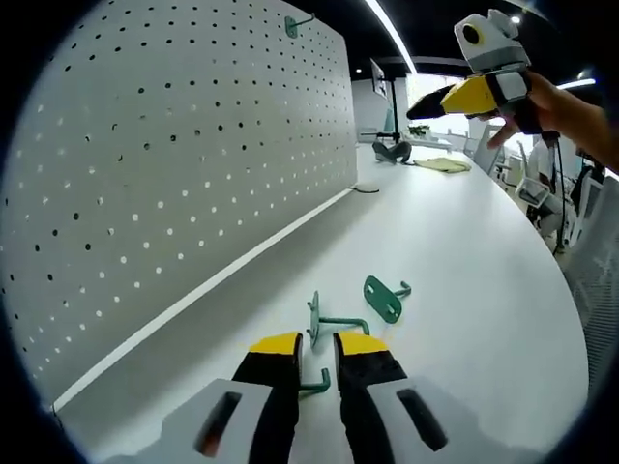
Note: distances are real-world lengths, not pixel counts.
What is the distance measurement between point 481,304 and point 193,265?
271 mm

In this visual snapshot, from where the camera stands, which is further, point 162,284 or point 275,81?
point 275,81

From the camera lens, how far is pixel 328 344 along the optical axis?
5.12 inches

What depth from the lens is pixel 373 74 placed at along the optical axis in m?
1.366

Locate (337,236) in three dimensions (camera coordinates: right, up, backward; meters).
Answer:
(0.029, 0.001, -0.264)

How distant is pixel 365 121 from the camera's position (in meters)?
4.536

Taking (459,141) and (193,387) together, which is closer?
(193,387)

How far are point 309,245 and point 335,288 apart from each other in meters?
0.083

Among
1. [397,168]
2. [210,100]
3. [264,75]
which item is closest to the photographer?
[210,100]

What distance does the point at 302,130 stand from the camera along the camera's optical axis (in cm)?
26.2

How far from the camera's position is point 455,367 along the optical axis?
0.092 meters

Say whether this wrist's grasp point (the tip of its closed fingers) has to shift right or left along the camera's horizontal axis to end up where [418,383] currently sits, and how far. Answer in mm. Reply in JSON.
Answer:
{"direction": "right", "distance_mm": 38}

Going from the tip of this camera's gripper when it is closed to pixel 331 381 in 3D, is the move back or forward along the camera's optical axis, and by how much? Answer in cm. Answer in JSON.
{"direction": "back", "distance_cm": 2.0}

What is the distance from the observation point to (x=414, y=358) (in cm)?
10.8

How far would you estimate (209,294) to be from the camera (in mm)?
183

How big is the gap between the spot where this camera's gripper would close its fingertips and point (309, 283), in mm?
66

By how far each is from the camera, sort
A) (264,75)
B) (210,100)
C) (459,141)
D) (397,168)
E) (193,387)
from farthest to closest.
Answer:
(459,141), (397,168), (264,75), (210,100), (193,387)

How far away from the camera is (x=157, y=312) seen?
14.0cm

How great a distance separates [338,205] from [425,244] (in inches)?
6.95

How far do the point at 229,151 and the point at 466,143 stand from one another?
17.627ft

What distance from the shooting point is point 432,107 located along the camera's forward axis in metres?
0.140

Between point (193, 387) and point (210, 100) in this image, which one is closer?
point (193, 387)

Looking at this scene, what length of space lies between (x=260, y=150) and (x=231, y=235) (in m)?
0.101

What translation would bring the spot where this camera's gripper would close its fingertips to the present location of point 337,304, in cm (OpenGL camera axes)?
(2.1, -0.6, -4.0)

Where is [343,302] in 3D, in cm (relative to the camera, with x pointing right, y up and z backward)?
(2.5, -5.5, -16.5)

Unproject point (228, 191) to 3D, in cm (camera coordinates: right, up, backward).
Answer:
(-8.7, 4.6, -19.1)

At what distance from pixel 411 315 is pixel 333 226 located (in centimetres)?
17.5
